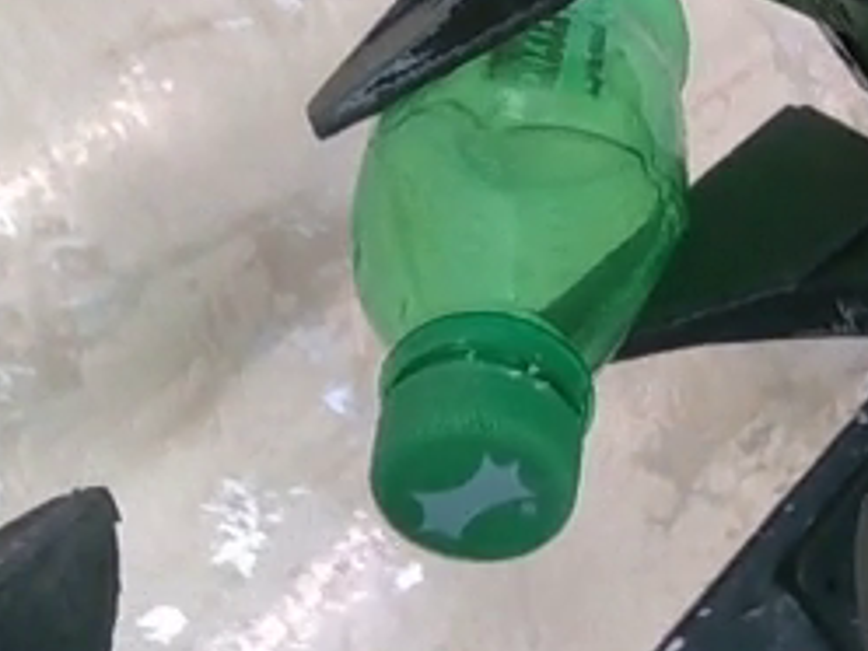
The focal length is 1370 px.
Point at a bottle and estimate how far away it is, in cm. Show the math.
Location: (523, 197)
Endpoints: (355, 259), (666, 259)
Size in the image = 666 - 355 = 311 px
True size ≈ 5.3 cm
Distance = focal length × true size / size in the image = 1370 × 5.3 / 311 = 23.3 cm
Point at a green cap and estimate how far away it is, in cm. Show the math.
Location: (484, 390)
Endpoints: (467, 559), (497, 316)
Size in the image = √((497 - 467)² + (559 - 316)²) = 245 px
True size ≈ 3.6 cm
Distance = focal length × true size / size in the image = 1370 × 3.6 / 245 = 20.1 cm
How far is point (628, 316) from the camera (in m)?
0.23
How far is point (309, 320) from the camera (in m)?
0.39
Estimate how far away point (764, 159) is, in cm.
27.1
